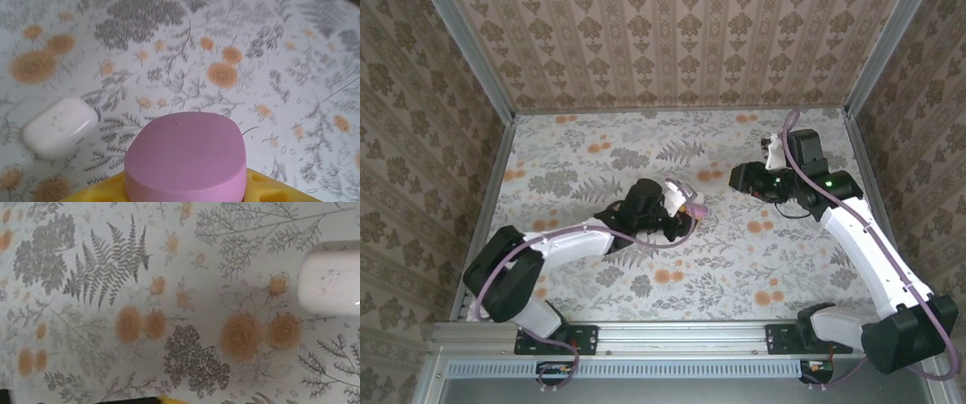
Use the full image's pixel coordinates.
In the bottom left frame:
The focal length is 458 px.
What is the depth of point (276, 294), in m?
0.367
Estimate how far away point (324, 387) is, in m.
0.334
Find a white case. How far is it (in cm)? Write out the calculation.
Position in the image: (340, 277)
Endpoints: (340, 251), (340, 314)
Size in the image = 314 - 251 = 63 px
Physical size ~ 4.3 cm
Depth = focal length * physical size / size in the image = 458 * 4.3 / 63 = 31.3 cm
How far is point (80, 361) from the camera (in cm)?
53.7
